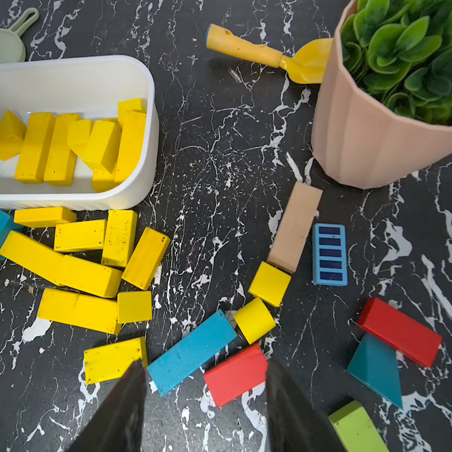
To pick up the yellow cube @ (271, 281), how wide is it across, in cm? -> 3.1 centimetres
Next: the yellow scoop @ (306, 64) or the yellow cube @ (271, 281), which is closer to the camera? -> The yellow cube
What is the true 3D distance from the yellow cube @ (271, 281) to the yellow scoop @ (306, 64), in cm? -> 26.2 centimetres
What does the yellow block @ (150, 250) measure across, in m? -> 0.031 metres
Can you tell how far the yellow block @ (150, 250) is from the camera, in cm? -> 27.8 centimetres
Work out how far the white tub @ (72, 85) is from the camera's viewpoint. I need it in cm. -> 31.9 centimetres
